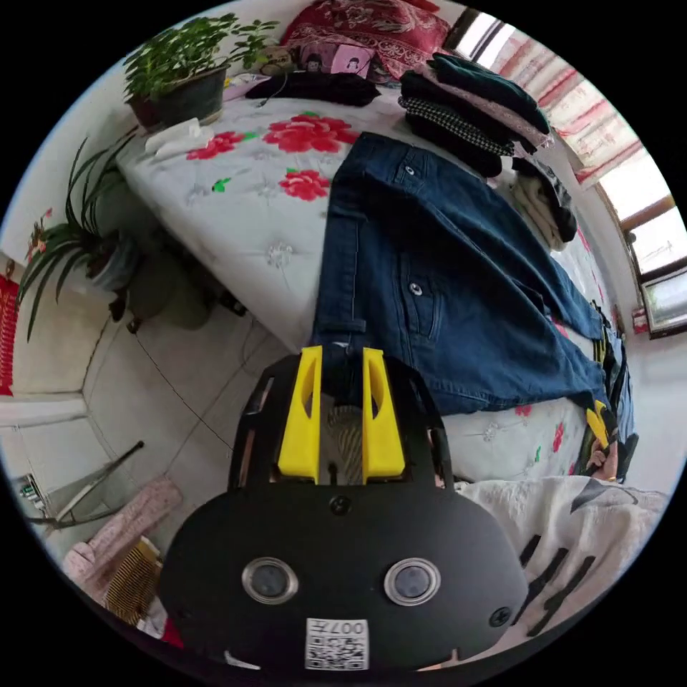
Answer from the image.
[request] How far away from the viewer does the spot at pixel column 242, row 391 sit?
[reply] 93.9 cm
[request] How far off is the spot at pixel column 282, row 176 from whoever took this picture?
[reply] 23.5 cm
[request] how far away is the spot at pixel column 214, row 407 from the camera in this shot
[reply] 90.0 cm
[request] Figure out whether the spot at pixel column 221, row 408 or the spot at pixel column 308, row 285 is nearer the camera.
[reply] the spot at pixel column 308, row 285
